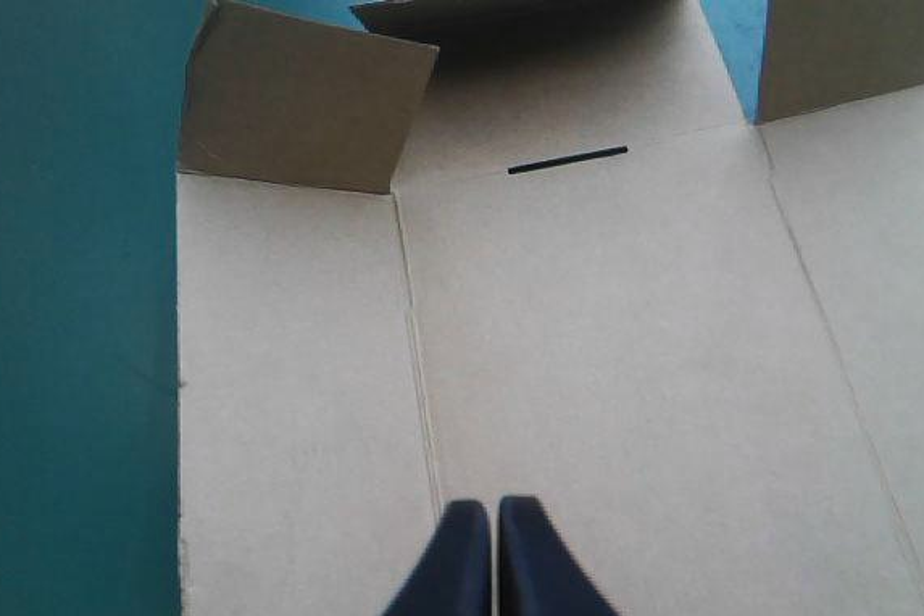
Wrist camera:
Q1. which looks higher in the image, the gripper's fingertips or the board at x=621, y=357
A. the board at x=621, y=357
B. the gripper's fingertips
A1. A

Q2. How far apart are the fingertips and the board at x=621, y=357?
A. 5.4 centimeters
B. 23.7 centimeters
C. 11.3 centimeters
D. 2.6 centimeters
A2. B

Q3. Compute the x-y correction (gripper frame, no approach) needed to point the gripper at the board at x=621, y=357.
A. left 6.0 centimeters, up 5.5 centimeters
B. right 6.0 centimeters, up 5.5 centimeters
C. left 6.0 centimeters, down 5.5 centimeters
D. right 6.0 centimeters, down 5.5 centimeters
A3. D

